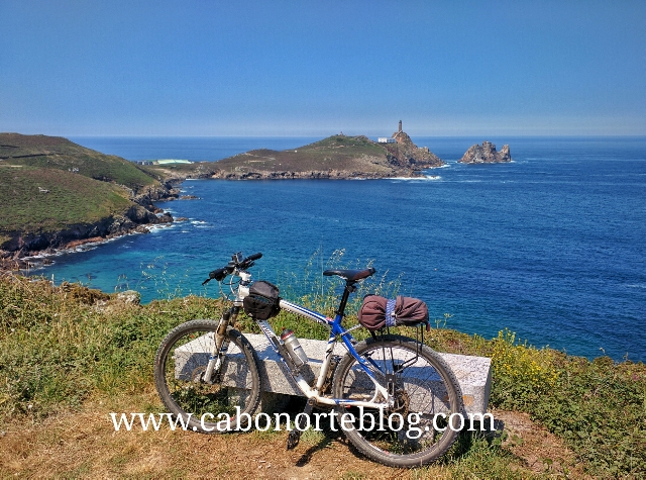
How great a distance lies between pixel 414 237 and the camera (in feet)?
185

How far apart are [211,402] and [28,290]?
16.2ft

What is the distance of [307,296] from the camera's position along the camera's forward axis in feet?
26.9

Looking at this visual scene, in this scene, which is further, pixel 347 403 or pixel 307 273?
pixel 307 273

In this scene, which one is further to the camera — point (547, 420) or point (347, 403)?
point (547, 420)

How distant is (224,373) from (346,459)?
1.41 m

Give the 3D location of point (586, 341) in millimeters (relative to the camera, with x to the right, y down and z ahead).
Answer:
(14725, 5631, 27625)

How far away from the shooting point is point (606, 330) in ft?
97.0

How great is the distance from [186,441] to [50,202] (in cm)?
7181

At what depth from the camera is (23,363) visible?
19.4 ft

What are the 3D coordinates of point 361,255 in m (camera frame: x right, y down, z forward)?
(3.62, 1.41, 46.12)

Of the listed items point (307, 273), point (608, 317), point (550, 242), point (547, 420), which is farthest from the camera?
point (550, 242)

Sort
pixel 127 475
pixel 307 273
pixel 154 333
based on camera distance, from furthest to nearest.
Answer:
pixel 307 273
pixel 154 333
pixel 127 475

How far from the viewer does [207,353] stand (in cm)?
481

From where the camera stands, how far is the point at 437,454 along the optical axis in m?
3.95

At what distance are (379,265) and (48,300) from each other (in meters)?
34.5

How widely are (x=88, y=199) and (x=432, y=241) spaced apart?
48508mm

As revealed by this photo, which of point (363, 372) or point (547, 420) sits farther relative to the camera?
point (547, 420)

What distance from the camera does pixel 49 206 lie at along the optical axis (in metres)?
64.9

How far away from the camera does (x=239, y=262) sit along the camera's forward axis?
4.45m

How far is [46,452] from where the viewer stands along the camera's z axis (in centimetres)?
439

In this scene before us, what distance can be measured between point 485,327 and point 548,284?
1348cm

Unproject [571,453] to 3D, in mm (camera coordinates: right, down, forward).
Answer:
(2304, 1972, 4586)
